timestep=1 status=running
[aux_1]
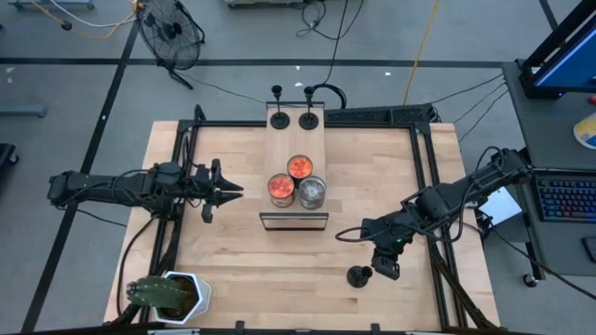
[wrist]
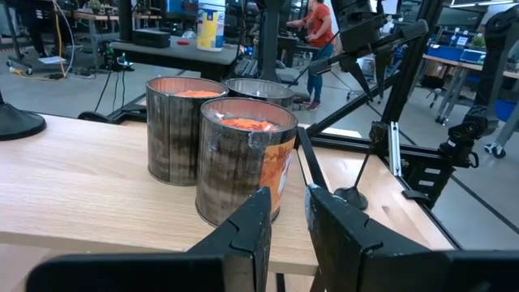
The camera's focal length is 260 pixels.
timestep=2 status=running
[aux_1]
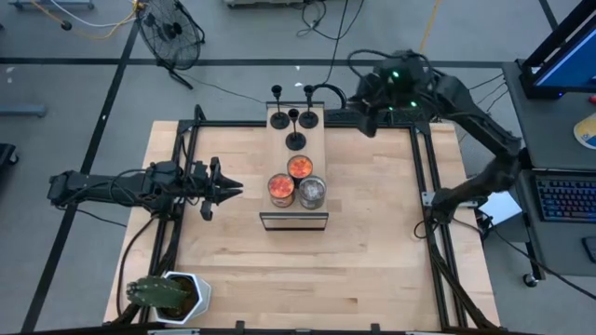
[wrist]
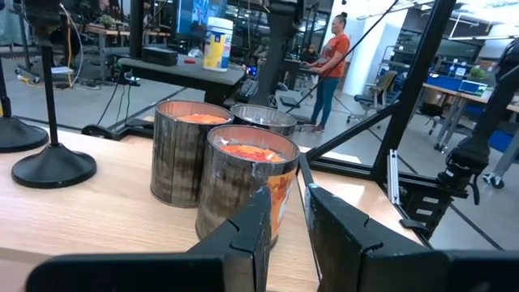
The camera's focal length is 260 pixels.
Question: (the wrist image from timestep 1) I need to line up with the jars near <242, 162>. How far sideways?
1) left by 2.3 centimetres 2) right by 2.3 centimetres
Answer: 1

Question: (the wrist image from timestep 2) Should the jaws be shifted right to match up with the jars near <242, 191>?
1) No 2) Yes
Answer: 1

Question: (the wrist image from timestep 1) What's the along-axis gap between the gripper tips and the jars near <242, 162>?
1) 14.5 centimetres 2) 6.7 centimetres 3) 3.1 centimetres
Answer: 2

